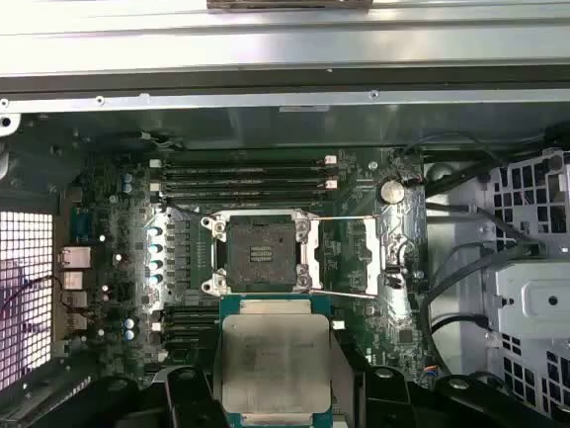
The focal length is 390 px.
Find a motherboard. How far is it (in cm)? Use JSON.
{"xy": [189, 229], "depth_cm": 33.9}
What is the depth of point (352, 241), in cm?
33.6
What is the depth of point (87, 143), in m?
0.301
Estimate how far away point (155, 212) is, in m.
0.341
